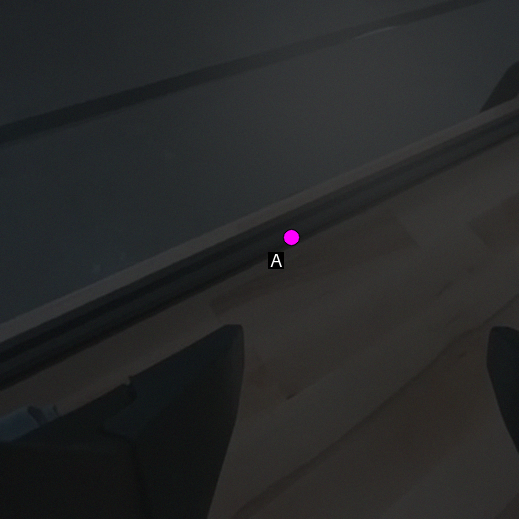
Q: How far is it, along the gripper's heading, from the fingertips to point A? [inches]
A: 9.7
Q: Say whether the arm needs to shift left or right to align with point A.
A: left
